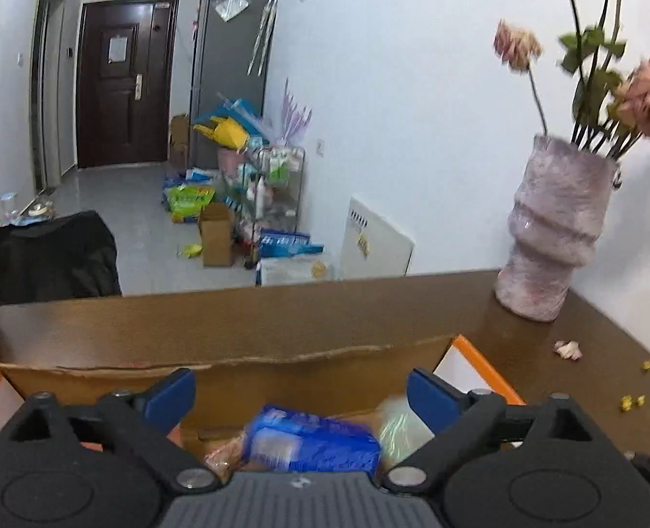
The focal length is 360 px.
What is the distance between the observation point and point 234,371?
0.203m

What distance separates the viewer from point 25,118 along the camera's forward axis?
196.7 cm

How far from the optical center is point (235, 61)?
2.304 m

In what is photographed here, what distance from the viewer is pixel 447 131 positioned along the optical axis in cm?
88.4

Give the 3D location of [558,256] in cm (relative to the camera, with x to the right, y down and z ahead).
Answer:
(28.8, -1.3, 38.0)

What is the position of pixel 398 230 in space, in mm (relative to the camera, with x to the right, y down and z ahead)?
(230, -106, 1115)

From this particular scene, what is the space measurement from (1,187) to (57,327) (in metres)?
2.463

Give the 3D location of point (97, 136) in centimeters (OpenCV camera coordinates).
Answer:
(-262.8, -153.8, 344.7)

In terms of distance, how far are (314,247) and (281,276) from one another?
0.269 meters

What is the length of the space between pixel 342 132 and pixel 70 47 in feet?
11.744

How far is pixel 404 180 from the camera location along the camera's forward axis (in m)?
1.080

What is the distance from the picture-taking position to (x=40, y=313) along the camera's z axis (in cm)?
29.1

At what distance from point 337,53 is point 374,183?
2.228 ft

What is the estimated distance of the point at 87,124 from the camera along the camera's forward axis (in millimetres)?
3330

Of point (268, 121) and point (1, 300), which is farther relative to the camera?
point (268, 121)

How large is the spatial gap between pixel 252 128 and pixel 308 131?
20.33 inches

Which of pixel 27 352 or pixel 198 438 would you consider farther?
pixel 27 352

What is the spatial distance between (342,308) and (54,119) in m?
3.744

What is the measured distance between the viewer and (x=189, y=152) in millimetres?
2596

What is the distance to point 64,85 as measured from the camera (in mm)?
2754

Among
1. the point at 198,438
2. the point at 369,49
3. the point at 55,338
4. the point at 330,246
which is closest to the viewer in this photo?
the point at 198,438

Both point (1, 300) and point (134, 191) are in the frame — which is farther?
point (134, 191)

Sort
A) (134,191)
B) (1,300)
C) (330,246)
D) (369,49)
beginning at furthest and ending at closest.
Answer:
(134,191), (330,246), (369,49), (1,300)
